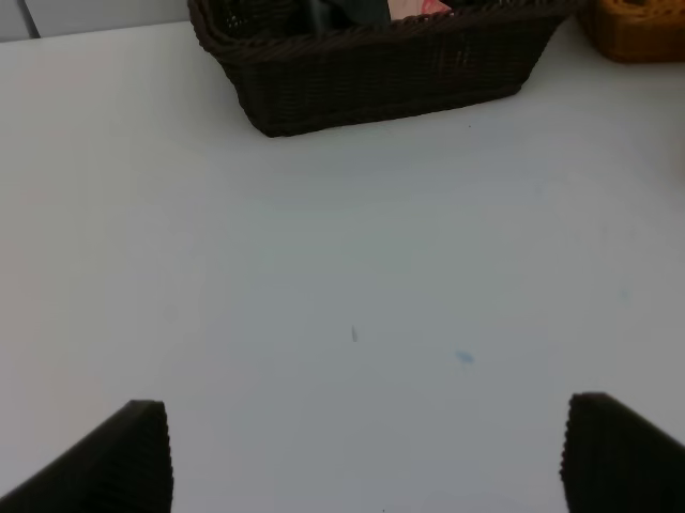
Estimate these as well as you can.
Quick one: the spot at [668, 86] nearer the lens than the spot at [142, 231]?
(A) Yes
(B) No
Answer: (B) No
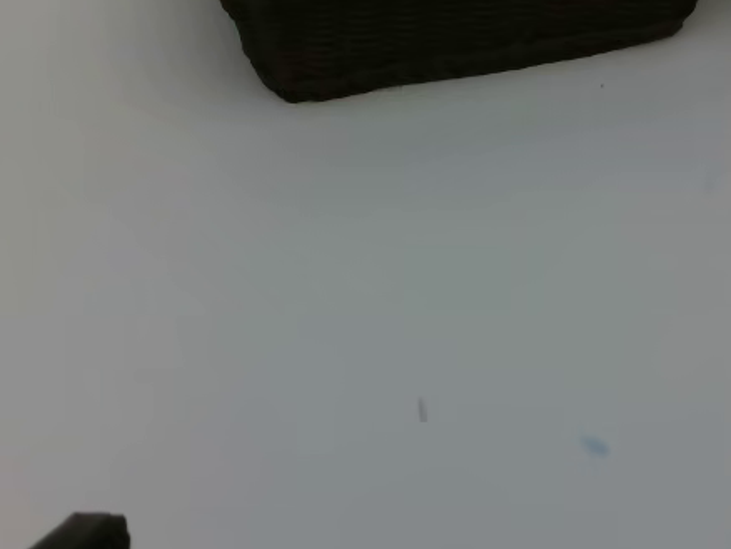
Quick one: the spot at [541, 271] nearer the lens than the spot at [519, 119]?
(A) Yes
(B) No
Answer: (A) Yes
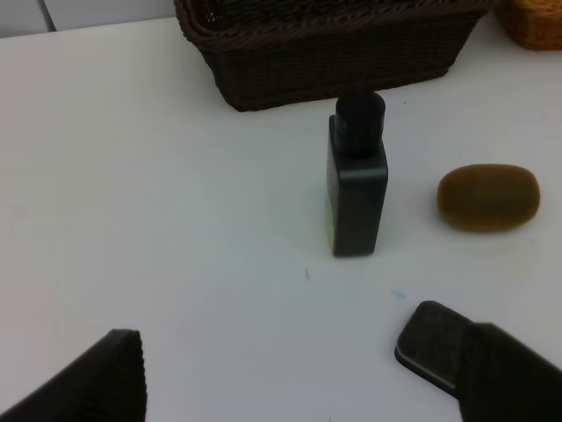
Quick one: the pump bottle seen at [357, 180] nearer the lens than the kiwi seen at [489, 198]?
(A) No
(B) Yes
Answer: (B) Yes
